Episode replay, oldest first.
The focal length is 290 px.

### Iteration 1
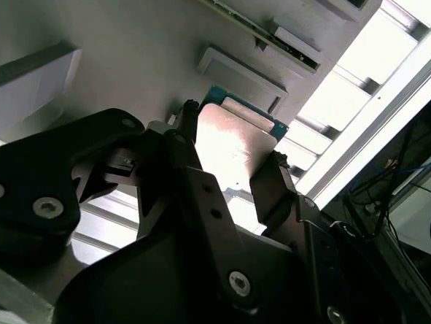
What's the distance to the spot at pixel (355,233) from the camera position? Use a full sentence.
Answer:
Along the camera's viewing axis, the spot at pixel (355,233) is 0.111m out.

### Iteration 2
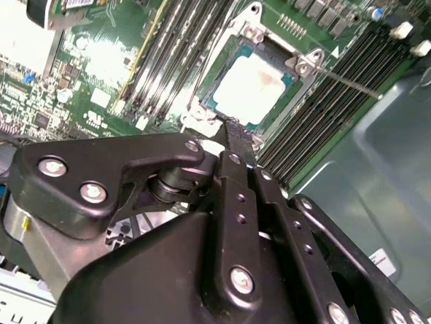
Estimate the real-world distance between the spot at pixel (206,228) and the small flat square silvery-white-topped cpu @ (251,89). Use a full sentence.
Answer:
The spot at pixel (206,228) and the small flat square silvery-white-topped cpu @ (251,89) sit about 0.152m from each other.
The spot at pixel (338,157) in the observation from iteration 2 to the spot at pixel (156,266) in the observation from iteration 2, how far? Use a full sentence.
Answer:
The spot at pixel (338,157) in the observation from iteration 2 and the spot at pixel (156,266) in the observation from iteration 2 are 0.211m apart.
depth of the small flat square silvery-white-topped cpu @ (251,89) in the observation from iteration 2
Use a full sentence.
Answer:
Measured from the camera, the small flat square silvery-white-topped cpu @ (251,89) in the observation from iteration 2 is 0.214m away.
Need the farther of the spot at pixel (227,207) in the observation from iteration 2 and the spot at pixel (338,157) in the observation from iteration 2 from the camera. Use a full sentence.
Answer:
Comparing how far the spot at pixel (227,207) in the observation from iteration 2 and the spot at pixel (338,157) in the observation from iteration 2 are from the camera, the farther is the spot at pixel (338,157) in the observation from iteration 2.
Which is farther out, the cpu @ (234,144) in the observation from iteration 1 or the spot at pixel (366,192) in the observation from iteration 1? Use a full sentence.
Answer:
Out of the cpu @ (234,144) in the observation from iteration 1 and the spot at pixel (366,192) in the observation from iteration 1, the one further from the camera is the spot at pixel (366,192) in the observation from iteration 1.
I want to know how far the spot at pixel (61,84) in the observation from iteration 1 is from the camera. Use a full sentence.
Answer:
The camera is separated from the spot at pixel (61,84) in the observation from iteration 1 by 0.178m.
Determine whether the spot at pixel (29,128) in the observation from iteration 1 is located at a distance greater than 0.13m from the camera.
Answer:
Yes
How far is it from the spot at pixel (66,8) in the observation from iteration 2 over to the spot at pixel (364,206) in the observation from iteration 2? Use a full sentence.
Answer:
From the spot at pixel (66,8) in the observation from iteration 2 to the spot at pixel (364,206) in the observation from iteration 2 it is 0.210m.
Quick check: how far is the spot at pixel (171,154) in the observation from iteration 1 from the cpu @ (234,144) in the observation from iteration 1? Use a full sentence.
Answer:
Going straight from the spot at pixel (171,154) in the observation from iteration 1 to the cpu @ (234,144) in the observation from iteration 1 covers 0.053m.
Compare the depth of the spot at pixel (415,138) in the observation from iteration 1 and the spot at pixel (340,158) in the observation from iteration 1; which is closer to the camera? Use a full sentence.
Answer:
Between the spot at pixel (415,138) in the observation from iteration 1 and the spot at pixel (340,158) in the observation from iteration 1, the one closer to the camera is the spot at pixel (340,158) in the observation from iteration 1.
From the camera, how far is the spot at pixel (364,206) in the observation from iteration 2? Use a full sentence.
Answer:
The range from the camera to the spot at pixel (364,206) in the observation from iteration 2 is 0.194m.
